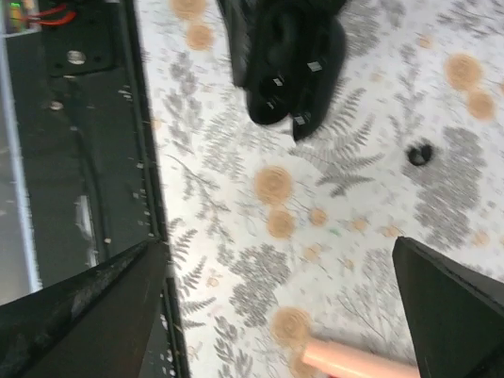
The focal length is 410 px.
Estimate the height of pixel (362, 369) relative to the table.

29 mm.

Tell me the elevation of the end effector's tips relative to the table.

274 mm.

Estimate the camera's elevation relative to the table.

424 mm.

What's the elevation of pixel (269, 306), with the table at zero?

0 mm.

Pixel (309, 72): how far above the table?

240 mm.

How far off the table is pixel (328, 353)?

24 mm.

